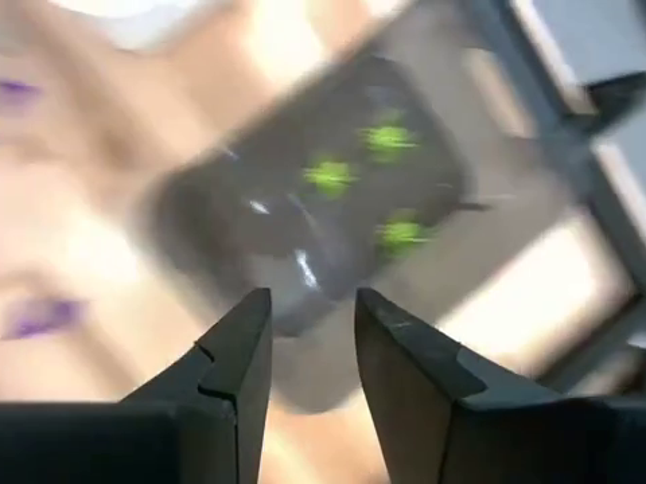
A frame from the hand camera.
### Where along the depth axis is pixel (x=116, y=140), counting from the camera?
Estimated at 10.0 inches.

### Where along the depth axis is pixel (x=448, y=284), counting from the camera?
Estimated at 12.3 inches.

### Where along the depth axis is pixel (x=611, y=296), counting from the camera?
Estimated at 13.6 inches.

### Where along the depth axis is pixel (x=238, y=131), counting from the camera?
Estimated at 10.7 inches.

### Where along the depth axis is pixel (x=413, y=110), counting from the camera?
Estimated at 11.6 inches.

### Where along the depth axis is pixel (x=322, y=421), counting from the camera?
Estimated at 12.0 inches.

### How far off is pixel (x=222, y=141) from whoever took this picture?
10.6 inches.

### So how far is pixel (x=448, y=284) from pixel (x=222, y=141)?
That's roughly 7.1 inches.

